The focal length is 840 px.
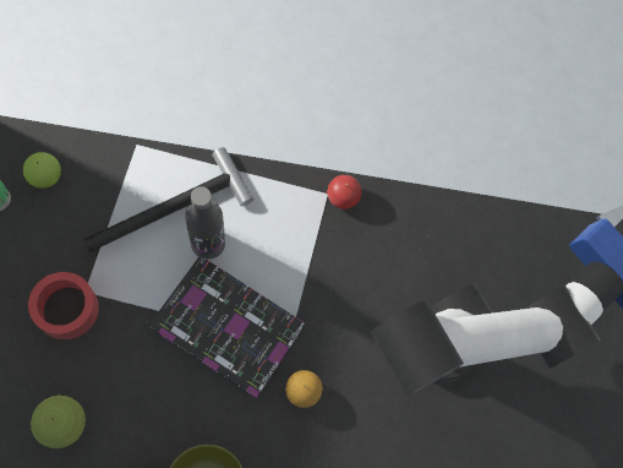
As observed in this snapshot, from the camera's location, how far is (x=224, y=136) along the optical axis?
2561mm

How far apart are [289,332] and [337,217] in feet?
0.762

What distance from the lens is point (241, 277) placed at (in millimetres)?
1467

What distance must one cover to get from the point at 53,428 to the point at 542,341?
2.477 ft

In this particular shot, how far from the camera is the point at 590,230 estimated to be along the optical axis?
1.359 m

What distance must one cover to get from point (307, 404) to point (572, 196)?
1.509m

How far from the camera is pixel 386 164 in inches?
101.13

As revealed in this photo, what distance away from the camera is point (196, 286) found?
1.437 metres

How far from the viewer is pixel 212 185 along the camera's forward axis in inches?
58.64

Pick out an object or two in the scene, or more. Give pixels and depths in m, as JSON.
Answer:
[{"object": "book", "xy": [227, 326], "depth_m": 1.419}, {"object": "bottle", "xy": [205, 224], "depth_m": 1.323}]

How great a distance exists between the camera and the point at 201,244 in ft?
4.571

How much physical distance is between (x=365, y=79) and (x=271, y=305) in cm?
138.7

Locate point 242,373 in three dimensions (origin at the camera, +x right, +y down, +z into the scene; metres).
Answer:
(-0.113, 0.229, 1.396)

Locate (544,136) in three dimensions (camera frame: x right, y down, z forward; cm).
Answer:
(73.7, -30.8, 263.7)

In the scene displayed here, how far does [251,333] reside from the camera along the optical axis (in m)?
1.417
